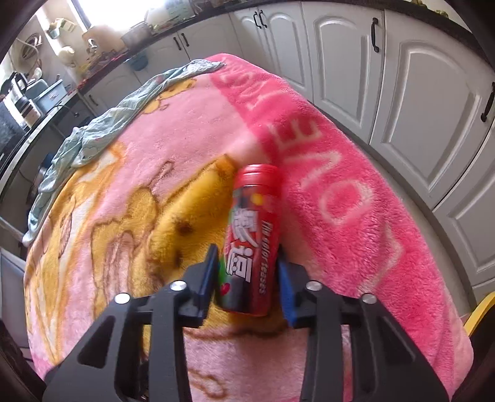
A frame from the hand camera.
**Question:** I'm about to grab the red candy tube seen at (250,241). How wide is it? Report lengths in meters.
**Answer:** Somewhere near 0.031m.

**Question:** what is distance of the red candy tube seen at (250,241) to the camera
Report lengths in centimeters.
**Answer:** The red candy tube seen at (250,241) sits about 10.1cm away.

